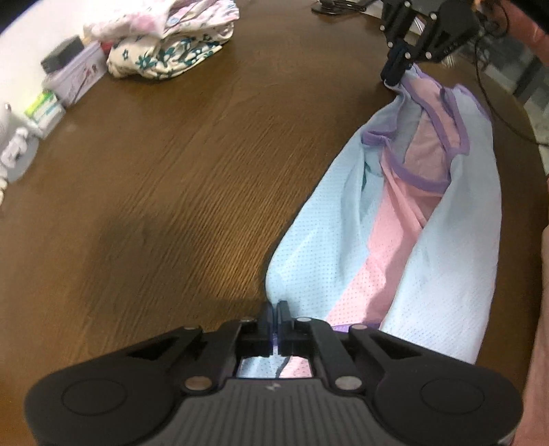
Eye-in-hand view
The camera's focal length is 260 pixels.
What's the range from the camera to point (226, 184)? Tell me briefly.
Relative to the camera, point (226, 184) sits at a depth of 22.8 centimeters.

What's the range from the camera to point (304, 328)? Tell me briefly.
Relative to the camera, point (304, 328) sits at a depth of 10.8 centimeters.

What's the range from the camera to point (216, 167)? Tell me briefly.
Relative to the camera, point (216, 167) sits at a depth of 23.4 centimeters.

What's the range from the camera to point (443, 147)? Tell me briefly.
Relative to the camera, point (443, 147) sits at a depth of 23.5 centimeters.

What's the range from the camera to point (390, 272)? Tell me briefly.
Relative to the camera, point (390, 272) sits at a depth of 19.8 centimeters.

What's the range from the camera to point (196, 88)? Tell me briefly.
Relative to the camera, point (196, 88) sits at a depth of 27.6 centimeters.

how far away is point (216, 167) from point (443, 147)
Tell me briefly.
The Euclidean distance from point (443, 147) to point (216, 167) measures 25.9 centimeters.

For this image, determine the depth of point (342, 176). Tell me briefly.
The depth of point (342, 176) is 22.4 centimeters.

